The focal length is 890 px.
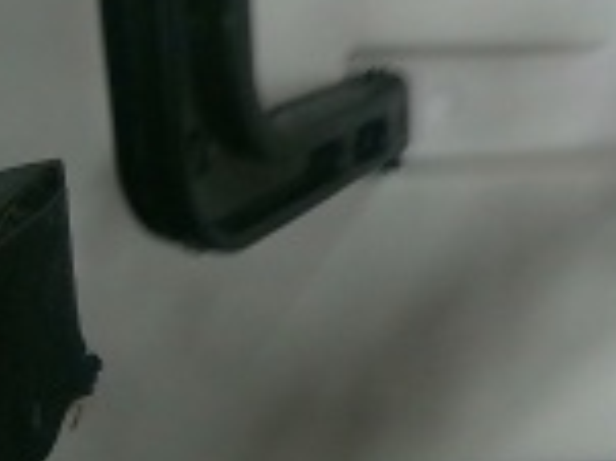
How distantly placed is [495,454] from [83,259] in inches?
2.58

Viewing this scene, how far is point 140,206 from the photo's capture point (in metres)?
0.074

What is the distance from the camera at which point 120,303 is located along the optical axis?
0.123m

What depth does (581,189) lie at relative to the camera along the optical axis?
0.387 ft

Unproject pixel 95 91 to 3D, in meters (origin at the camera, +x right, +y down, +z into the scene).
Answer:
(-0.027, -0.018, 0.113)

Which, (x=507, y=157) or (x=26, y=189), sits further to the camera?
(x=507, y=157)

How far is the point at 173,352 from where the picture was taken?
0.412ft

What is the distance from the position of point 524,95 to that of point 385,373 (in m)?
0.043

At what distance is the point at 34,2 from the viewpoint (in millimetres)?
109

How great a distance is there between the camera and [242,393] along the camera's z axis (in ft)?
0.419

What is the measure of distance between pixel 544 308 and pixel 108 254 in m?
0.060

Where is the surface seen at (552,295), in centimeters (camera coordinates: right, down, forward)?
(3.4, 0.9, 12.3)

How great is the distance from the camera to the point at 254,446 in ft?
0.428

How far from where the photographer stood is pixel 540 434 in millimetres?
130

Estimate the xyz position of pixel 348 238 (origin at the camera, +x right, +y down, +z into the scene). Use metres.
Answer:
(0.006, 0.001, 0.120)

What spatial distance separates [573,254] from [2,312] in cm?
7.6

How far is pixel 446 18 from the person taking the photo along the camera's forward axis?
0.365ft

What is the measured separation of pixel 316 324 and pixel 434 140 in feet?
0.099
